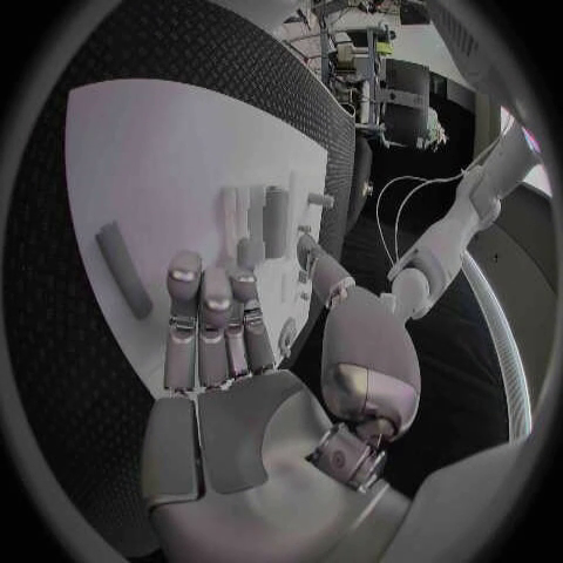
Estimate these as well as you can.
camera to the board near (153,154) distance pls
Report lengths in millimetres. Close to 67 mm.
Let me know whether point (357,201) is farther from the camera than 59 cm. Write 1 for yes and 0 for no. 1
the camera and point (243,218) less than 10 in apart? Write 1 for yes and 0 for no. 1
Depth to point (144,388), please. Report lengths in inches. I'd say 3.7 in.
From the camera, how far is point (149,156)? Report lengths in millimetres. Maybe 66 mm.
